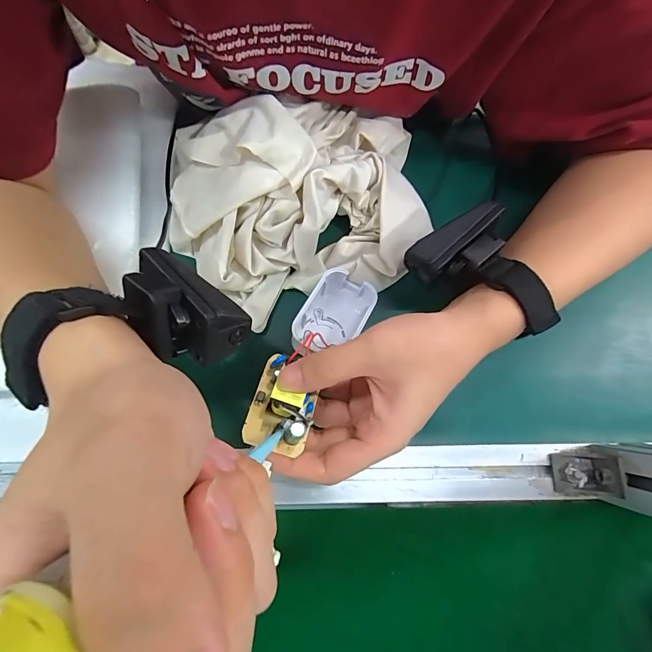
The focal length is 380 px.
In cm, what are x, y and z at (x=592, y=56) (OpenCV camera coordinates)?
(15.5, -15.7, 22.2)

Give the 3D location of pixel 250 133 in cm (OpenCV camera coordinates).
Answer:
(-5.1, -13.0, 25.7)

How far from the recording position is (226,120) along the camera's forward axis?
0.28 metres

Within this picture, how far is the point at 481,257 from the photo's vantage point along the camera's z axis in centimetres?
24.3

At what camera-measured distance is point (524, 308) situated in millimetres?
229

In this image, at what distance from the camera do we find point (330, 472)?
0.706 feet

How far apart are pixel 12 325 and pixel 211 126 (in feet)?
0.69

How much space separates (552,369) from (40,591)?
36.9 cm

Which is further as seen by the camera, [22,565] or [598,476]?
[598,476]

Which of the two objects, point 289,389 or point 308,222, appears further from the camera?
point 308,222

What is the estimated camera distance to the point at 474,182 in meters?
0.35

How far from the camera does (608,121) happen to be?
254 millimetres

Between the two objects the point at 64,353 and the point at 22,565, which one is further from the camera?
the point at 64,353

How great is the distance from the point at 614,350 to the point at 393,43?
0.30 meters

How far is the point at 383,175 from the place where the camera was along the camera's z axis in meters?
0.30

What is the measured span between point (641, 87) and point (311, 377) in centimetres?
26.4

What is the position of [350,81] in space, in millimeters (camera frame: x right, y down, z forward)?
(17, -169, 264)

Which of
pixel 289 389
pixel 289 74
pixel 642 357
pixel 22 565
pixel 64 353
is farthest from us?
pixel 642 357

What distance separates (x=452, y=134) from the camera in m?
0.36

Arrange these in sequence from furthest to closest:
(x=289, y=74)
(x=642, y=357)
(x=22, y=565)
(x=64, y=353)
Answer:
(x=642, y=357) → (x=289, y=74) → (x=64, y=353) → (x=22, y=565)

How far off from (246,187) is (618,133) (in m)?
0.25

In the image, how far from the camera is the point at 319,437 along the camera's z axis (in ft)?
0.79

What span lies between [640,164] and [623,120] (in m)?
0.04
